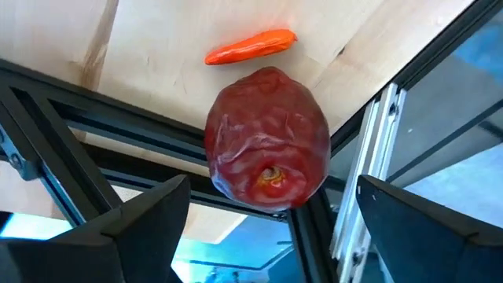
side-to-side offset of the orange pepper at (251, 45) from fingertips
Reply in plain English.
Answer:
That's 1.1 cm to the left.
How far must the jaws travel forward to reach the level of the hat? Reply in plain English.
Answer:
I can't spot any hat.
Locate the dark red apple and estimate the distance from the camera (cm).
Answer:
(267, 137), 12.3 cm
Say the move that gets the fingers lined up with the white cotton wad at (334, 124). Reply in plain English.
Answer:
This photo doesn't show any white cotton wad.
